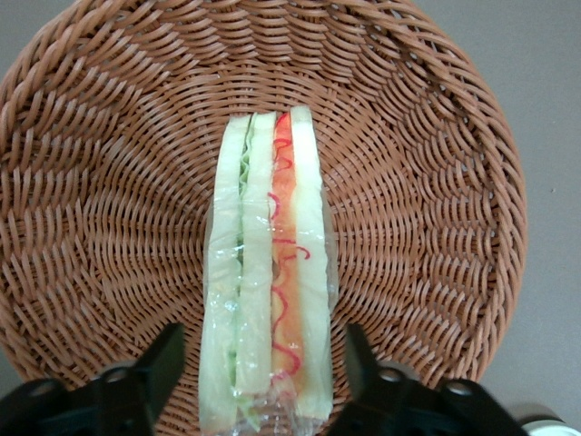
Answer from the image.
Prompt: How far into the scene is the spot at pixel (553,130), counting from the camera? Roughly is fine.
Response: 9 inches

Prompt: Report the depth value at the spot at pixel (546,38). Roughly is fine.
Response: 9 inches

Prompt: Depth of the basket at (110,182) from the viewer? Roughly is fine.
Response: 9 inches

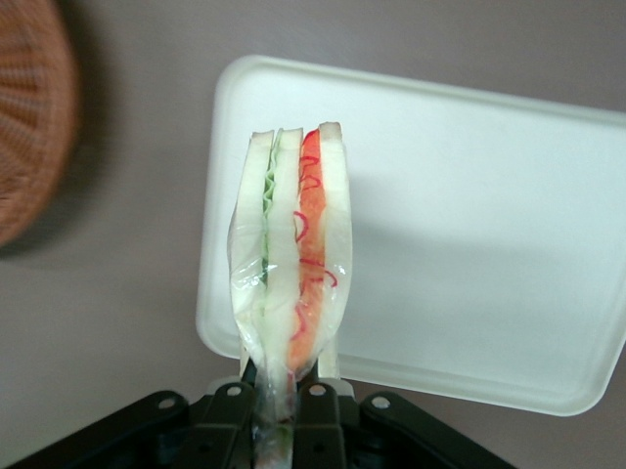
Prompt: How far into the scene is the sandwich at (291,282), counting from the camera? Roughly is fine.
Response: 5 inches

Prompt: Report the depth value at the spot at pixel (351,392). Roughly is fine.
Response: 5 inches

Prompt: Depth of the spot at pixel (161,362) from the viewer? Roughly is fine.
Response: 15 inches

